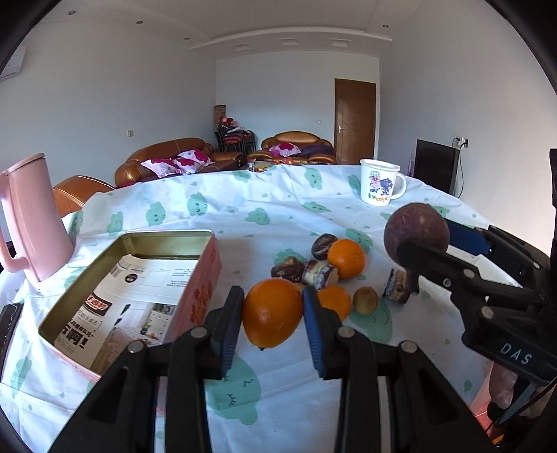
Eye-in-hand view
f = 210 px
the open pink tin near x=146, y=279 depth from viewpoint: 23.5 cm
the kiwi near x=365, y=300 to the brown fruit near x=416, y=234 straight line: 9.5 cm
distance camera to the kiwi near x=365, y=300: 18.2 cm
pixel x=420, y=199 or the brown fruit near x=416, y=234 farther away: pixel x=420, y=199
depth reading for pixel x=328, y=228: 33.7 cm
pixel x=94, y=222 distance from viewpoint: 34.2 cm
